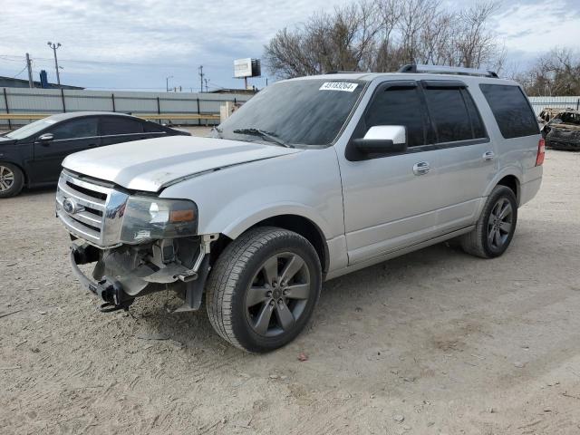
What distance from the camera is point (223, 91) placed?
55531 mm

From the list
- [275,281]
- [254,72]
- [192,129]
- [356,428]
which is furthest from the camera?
[254,72]

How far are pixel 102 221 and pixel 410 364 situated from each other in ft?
7.13

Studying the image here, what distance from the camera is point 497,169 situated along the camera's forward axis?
5.03 metres

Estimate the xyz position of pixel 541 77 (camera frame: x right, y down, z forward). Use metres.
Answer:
(24.51, -13.65, 46.97)

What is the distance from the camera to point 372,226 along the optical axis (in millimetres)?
3814

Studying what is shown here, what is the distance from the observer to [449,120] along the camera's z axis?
4.51 meters

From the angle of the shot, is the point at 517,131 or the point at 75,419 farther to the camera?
the point at 517,131

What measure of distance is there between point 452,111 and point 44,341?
13.0 feet

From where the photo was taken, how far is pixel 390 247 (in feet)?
13.2

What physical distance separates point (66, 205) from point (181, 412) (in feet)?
5.49

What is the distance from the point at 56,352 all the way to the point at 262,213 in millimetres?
1719

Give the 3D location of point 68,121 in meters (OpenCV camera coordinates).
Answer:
(-4.06, -1.75, 8.83)

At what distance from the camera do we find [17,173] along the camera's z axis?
8398 mm

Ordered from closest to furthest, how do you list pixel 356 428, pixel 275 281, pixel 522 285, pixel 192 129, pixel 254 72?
1. pixel 356 428
2. pixel 275 281
3. pixel 522 285
4. pixel 192 129
5. pixel 254 72

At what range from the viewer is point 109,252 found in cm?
316

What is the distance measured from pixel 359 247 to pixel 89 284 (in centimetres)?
197

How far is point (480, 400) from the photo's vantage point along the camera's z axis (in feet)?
9.19

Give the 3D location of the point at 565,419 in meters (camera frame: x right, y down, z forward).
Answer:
(1.51, 1.10, 2.64)

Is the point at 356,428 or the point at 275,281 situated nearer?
the point at 356,428

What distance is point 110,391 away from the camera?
9.42 feet

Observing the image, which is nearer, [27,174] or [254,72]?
[27,174]

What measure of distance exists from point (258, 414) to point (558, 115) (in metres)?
20.5
